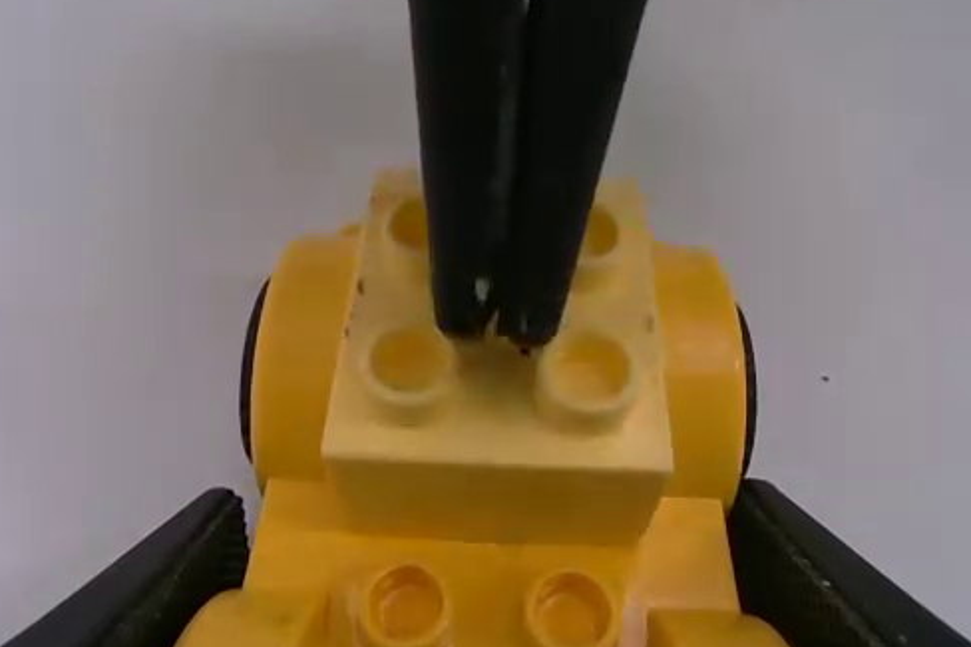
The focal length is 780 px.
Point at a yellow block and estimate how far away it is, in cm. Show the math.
Pixel: (460, 440)
Edges: (341, 351), (663, 366)
Span in pixels = sqrt((663 - 341)**2 + (366 - 351)**2) = 322 px
Real span ~ 3.1 cm
Depth = focal length * real span / span in pixels = 780 * 3.1 / 322 = 7.5 cm
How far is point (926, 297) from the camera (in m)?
0.139
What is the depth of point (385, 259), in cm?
8.0
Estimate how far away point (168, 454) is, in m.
0.110
